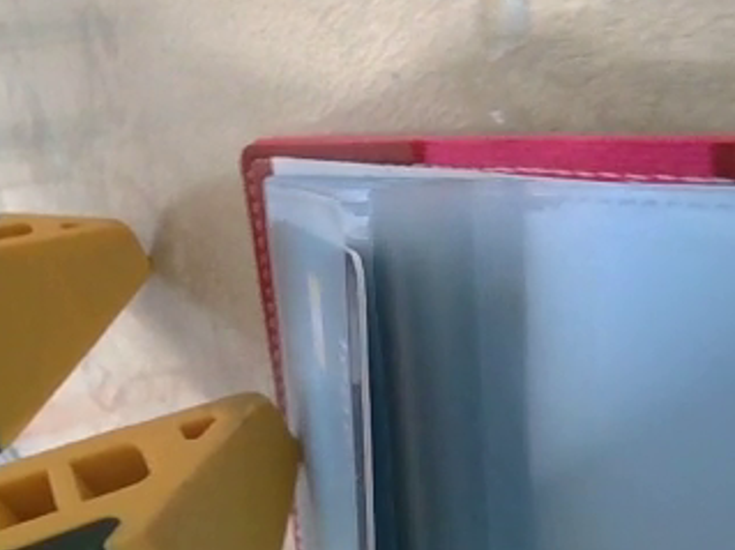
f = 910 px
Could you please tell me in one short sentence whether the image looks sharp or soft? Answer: The image looks fairly soft and slightly blurry.
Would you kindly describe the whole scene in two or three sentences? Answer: An open holder with a red and pink stitched cover and clear plastic sleeves lies on a pale, mottled surface. Two yellow-orange gripper fingers reach in from the left, with the lower one by the holder's left edge.
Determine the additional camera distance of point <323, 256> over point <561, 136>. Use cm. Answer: 3.5 cm.
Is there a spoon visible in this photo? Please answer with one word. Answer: No
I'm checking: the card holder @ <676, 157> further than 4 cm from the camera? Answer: Yep.
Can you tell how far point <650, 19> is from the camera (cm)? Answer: 8.2 cm.
